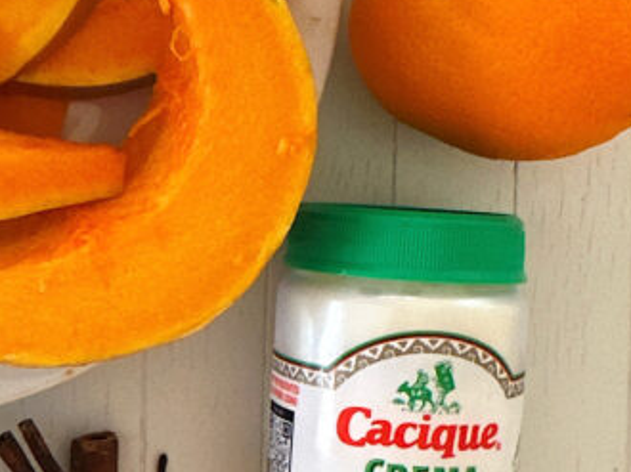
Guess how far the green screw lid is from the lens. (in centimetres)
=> 44.5 centimetres
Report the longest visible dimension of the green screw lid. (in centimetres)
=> 5.8 centimetres
